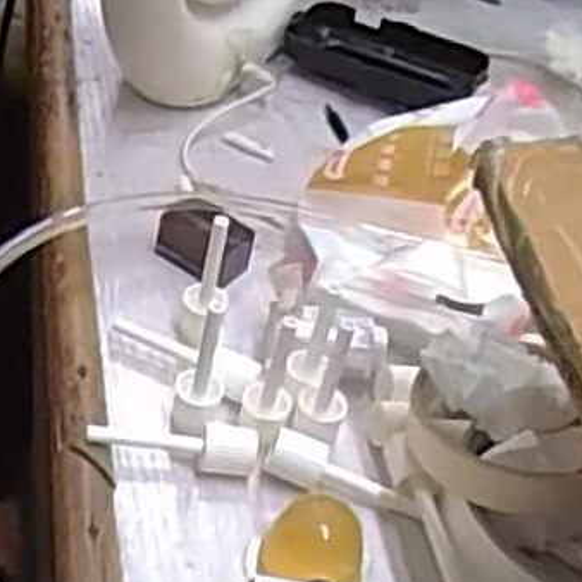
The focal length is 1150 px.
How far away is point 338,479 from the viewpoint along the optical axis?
0.449m

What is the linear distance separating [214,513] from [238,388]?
51 mm

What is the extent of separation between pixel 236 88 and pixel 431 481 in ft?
0.891

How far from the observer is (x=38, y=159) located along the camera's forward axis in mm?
571

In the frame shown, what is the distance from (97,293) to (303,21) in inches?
10.13

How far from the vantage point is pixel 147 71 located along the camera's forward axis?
60.2cm

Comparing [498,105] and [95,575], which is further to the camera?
[498,105]

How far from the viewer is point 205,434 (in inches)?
17.48

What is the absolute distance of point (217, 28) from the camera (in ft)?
1.977

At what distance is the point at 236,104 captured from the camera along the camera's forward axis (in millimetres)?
626

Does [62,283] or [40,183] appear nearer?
[62,283]

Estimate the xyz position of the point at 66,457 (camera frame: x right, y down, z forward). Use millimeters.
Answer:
(-86, 64, 435)

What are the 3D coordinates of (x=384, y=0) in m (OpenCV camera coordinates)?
(0.061, -0.190, 0.757)

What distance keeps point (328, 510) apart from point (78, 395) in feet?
0.368

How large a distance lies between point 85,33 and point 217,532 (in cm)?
34.6

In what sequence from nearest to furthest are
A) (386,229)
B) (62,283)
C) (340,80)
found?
(62,283) → (386,229) → (340,80)

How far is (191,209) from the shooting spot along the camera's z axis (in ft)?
1.699

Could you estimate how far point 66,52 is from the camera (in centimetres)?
63.0

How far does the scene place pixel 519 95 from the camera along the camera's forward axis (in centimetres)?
54.9

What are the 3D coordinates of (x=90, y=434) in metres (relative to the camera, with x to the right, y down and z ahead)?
(-0.077, 0.055, 0.437)

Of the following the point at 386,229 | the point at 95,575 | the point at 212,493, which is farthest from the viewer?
the point at 386,229

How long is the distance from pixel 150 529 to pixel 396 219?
196mm

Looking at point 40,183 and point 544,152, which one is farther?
point 40,183
